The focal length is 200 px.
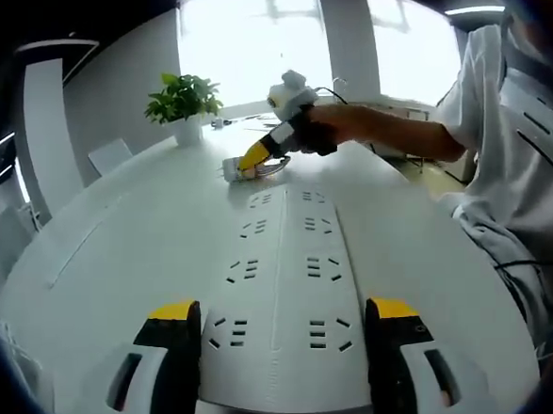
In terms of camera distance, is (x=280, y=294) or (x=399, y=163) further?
(x=399, y=163)

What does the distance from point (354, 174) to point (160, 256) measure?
0.984 ft

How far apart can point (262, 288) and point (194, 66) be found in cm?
259.1

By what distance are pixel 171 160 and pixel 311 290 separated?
2.126ft

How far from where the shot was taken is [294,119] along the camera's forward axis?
281mm

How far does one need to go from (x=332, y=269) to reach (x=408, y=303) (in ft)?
0.22

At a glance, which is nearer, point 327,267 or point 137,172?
point 327,267

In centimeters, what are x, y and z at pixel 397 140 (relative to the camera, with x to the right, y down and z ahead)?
(20.6, -11.4, 28.2)

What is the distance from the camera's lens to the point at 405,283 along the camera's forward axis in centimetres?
12.6

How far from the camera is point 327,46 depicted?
1728 mm

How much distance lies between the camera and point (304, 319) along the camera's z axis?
0.314ft

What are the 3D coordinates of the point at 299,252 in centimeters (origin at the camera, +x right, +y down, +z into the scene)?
(1.6, 3.3, 14.0)

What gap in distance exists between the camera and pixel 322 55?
70.61 inches

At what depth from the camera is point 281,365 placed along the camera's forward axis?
7.3cm

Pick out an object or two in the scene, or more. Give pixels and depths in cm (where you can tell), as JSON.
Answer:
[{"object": "wide white desk", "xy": [109, 249], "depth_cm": 20.9}, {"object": "long white plastic power strip", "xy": [284, 278], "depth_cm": 12.1}, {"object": "white pot", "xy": [188, 132], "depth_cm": 75.0}, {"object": "white sleeve", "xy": [481, 89]}]

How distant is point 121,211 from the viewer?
31.4cm

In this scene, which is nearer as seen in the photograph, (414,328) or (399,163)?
(414,328)

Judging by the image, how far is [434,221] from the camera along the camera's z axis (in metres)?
0.18
